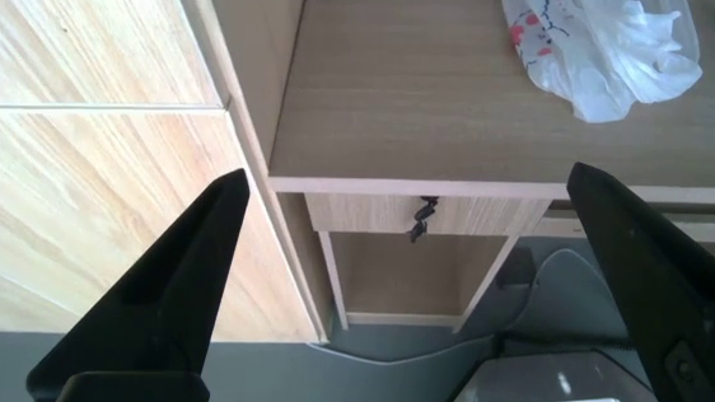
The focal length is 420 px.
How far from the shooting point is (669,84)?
15.73 inches

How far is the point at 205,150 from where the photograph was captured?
376mm

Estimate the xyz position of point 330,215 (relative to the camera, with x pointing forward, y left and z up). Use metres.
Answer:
(0.519, 0.033, -0.019)

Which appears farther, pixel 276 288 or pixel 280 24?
pixel 276 288

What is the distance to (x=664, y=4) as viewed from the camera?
0.516 meters

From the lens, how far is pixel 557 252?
112.4 centimetres

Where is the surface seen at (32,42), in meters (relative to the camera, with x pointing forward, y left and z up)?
(0.284, 0.218, 0.106)

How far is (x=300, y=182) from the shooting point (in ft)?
1.428

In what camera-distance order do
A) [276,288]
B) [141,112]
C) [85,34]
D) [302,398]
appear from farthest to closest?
[302,398] > [276,288] > [141,112] > [85,34]

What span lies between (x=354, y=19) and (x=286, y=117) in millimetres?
198

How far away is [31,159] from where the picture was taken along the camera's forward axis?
1.300ft

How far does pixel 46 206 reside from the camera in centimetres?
47.1

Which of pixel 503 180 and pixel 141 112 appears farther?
pixel 503 180

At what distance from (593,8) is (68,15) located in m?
0.448

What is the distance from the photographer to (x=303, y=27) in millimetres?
564

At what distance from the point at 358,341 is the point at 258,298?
0.388 meters

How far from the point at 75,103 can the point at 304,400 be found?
2.722 feet
